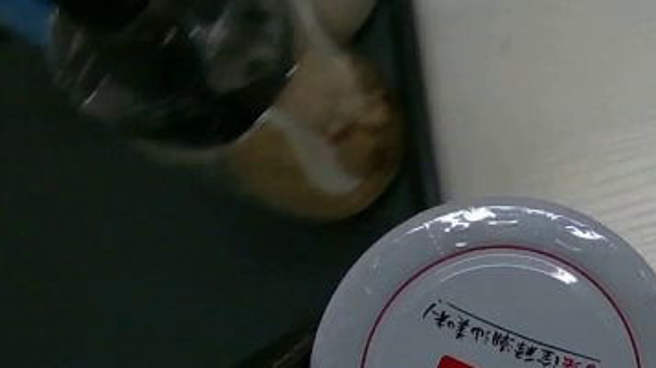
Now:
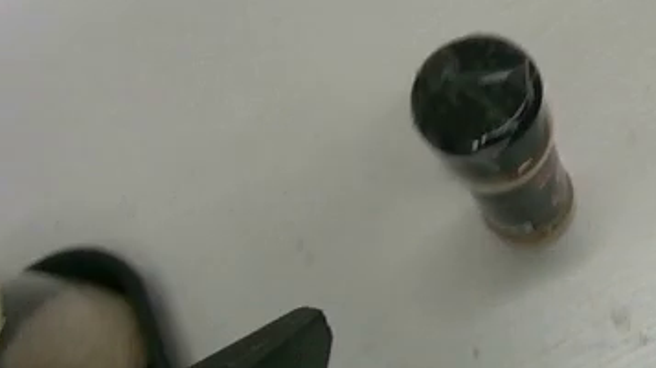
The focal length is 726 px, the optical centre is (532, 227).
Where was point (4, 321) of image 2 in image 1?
out of view
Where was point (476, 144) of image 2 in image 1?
out of view
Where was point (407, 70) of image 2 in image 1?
out of view
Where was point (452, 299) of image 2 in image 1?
out of view
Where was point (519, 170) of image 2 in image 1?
out of view
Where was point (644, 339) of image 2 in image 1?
out of view
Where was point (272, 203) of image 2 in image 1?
out of view
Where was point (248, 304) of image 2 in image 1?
out of view
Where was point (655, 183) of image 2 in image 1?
out of view
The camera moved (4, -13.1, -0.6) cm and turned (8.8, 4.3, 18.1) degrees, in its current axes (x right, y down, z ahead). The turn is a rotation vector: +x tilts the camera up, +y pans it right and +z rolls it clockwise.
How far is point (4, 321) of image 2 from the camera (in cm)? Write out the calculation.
Same point in image 1: out of view, so can't triangulate
Estimated depth ~ 25.3 cm
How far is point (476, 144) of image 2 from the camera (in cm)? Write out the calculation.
Same point in image 1: out of view, so can't triangulate
Estimated depth ~ 21.2 cm
